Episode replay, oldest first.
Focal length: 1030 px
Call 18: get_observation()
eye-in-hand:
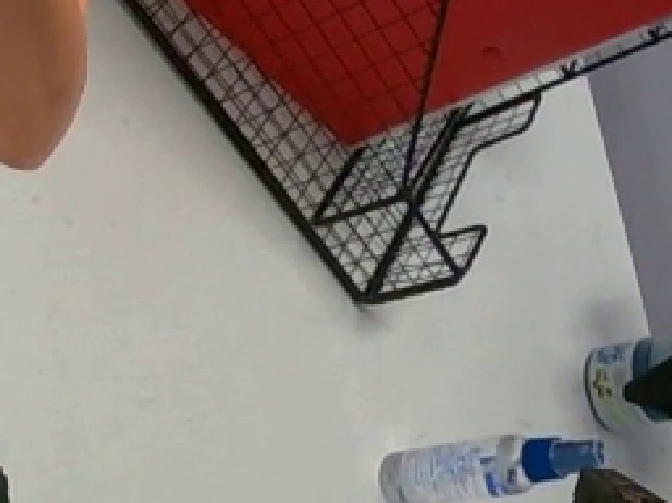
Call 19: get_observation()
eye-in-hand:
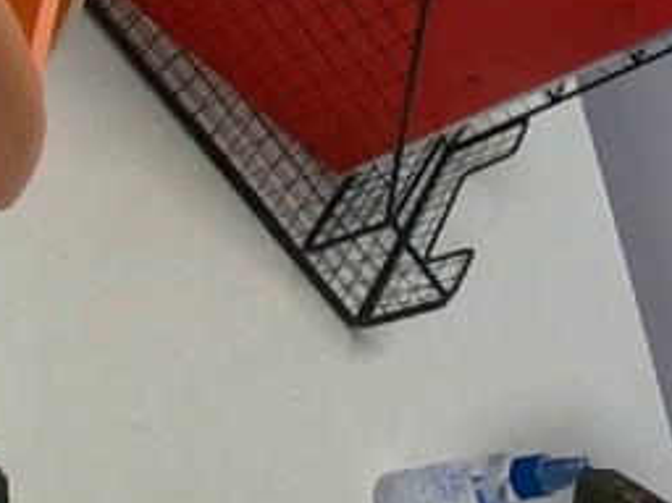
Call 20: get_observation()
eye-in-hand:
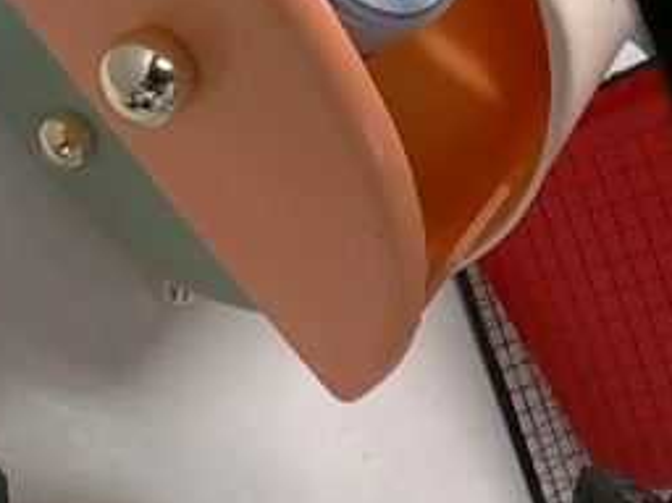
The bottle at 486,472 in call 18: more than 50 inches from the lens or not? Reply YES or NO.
NO
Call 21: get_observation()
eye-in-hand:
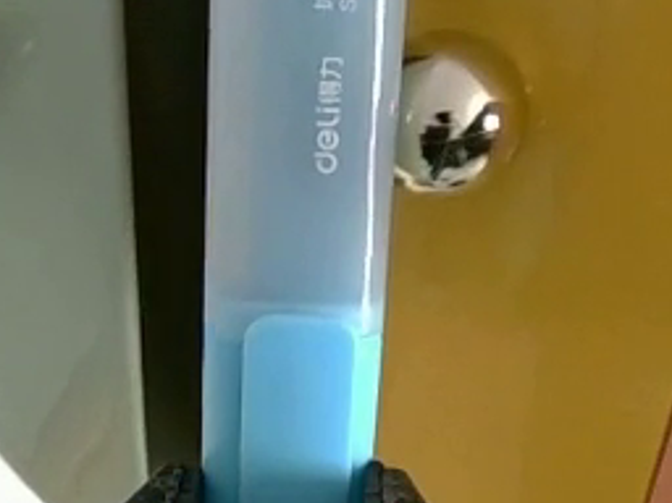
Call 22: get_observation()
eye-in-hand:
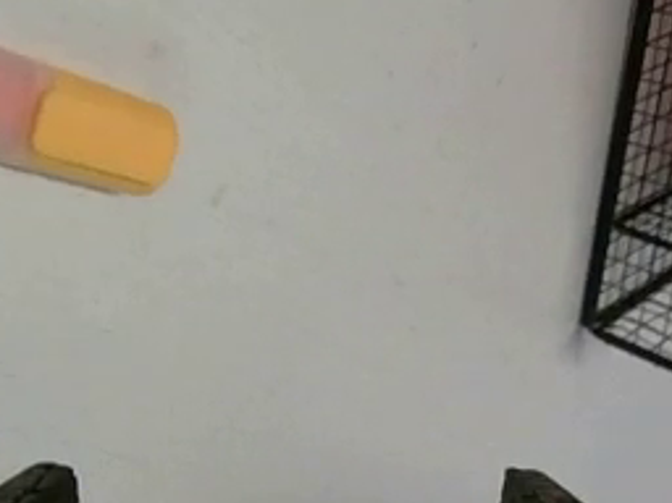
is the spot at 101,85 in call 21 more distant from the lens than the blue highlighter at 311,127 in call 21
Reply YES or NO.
YES
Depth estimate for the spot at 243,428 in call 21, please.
Approximately 5.1 inches
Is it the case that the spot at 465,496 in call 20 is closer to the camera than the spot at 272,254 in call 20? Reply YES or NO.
NO
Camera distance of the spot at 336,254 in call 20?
Approximately 10.4 inches
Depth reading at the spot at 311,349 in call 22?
Approximately 13.9 inches
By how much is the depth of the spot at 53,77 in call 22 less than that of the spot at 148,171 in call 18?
10.5 inches
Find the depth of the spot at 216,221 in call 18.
Approximately 20.8 inches
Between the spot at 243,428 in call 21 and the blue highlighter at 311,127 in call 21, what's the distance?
Approximately 1.5 inches
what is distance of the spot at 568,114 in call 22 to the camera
Approximately 17.2 inches
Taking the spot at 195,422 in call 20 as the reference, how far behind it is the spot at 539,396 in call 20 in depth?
Approximately 6.4 inches
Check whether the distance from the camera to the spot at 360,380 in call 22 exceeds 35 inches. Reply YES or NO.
NO
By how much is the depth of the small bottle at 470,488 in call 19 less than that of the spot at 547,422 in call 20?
3.6 inches
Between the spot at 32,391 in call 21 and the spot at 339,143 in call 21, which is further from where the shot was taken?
The spot at 32,391 in call 21
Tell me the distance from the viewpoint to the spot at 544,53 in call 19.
Approximately 20.6 inches
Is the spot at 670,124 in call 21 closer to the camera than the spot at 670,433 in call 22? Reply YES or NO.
YES
